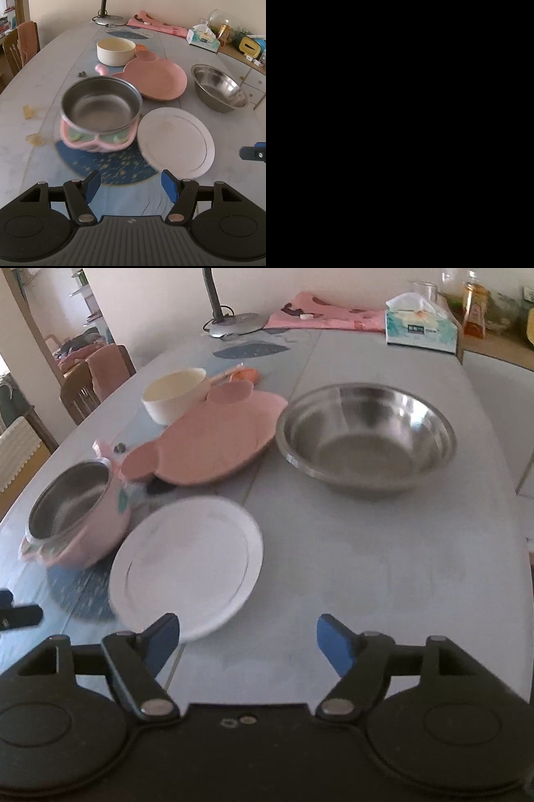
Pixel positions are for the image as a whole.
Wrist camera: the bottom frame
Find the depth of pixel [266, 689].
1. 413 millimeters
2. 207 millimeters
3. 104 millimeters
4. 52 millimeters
2.
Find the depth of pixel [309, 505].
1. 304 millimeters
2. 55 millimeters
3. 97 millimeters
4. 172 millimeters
1.
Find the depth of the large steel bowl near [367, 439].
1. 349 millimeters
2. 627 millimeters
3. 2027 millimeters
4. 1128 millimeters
1.
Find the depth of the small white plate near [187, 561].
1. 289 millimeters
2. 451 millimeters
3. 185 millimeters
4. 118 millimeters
1.
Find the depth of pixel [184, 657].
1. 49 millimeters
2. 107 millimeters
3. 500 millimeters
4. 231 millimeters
4.
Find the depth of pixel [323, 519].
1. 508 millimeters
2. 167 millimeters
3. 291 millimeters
3.
